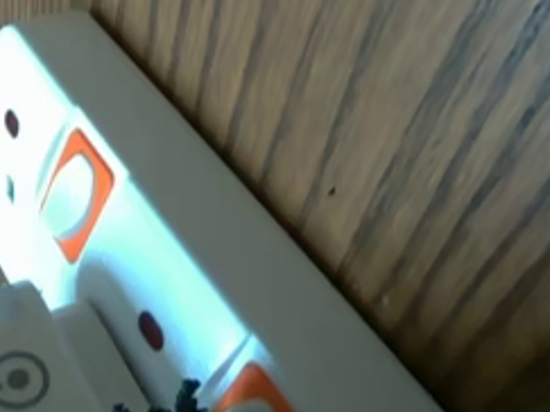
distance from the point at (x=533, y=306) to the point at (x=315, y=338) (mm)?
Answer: Best guess: 30 mm.
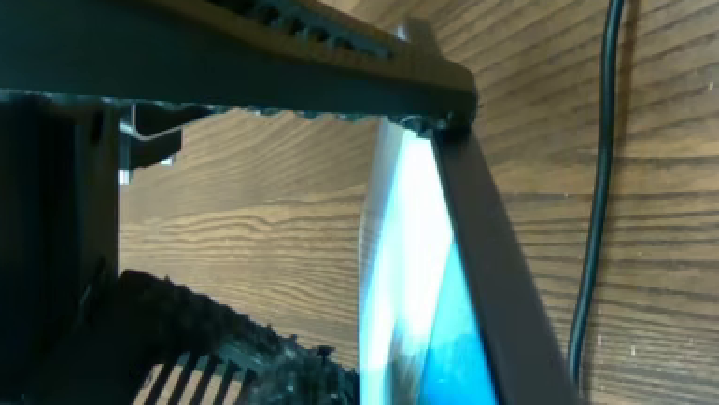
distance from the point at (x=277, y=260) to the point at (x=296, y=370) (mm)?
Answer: Best guess: 321 mm.
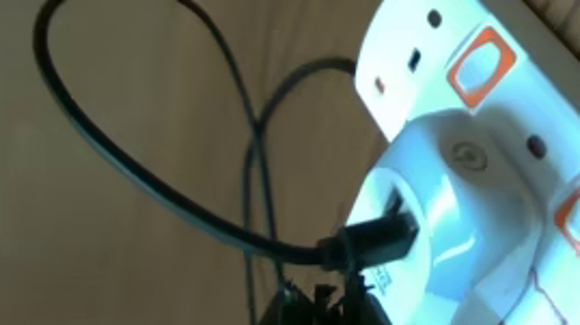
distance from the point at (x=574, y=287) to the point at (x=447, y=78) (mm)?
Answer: Best guess: 71 mm.
